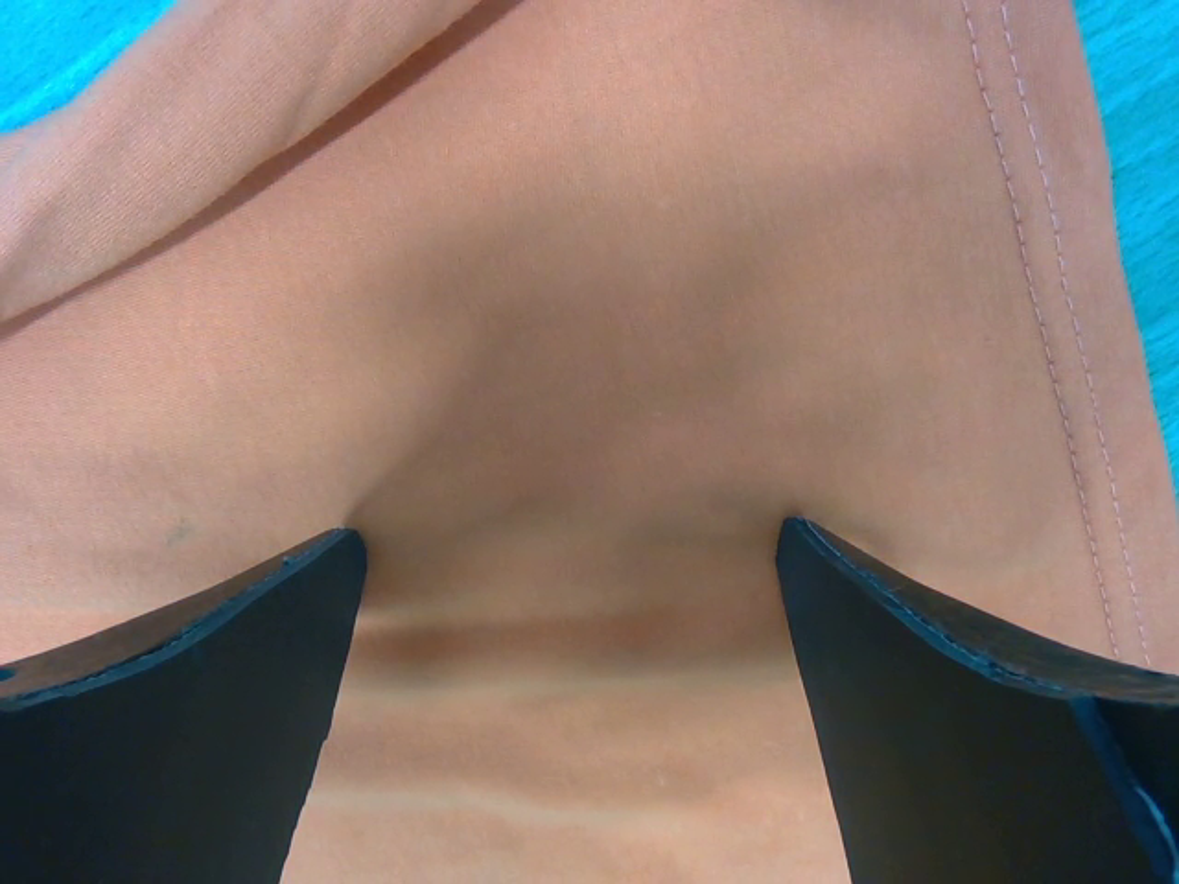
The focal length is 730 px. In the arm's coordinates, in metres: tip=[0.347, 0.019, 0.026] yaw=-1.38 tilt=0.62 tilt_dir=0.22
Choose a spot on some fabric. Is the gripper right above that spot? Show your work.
Fabric: pixel (571, 461)
Spot straight below the gripper: (568, 534)
Offset right in the image: about 0.001 m
Offset up in the image: about 0.016 m
Image right, in the arm's axes = (cos(yaw), sin(yaw)) = (cos(-1.38), sin(-1.38)) = (0.190, -0.982)
Image up, in the arm's axes = (-sin(yaw), cos(yaw)) = (0.982, 0.190)
Move = offset right * image right + offset up * image up = 0.001 * (0.190, -0.982) + 0.016 * (0.982, 0.190) = (0.016, 0.002) m
Goal = tip + move = (0.347, 0.019) + (0.016, 0.002) = (0.363, 0.021) m
Distance to move = sqrt(0.016^2 + 0.002^2) = 0.016 m
Lined up (within 0.02 m)? 0.016 < 0.02, so yes
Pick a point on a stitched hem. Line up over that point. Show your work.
Stitched hem: pixel (1050, 277)
Spot straight below the gripper: (568, 534)
Offset right in the image: about 0.092 m
Offset up in the image: about 0.051 m
Image right, in the arm's axes = (cos(yaw), sin(yaw)) = (cos(-1.38), sin(-1.38)) = (0.190, -0.982)
Image up, in the arm's axes = (-sin(yaw), cos(yaw)) = (0.982, 0.190)
Move = offset right * image right + offset up * image up = 0.092 * (0.190, -0.982) + 0.051 * (0.982, 0.190) = (0.068, -0.081) m
Goal = tip + move = (0.347, 0.019) + (0.068, -0.081) = (0.415, -0.062) m
Distance to move = sqrt(0.068^2 + (-0.081)^2) = 0.106 m
Lined up before moving (within 0.02 m)? 0.106 >= 0.02, so no
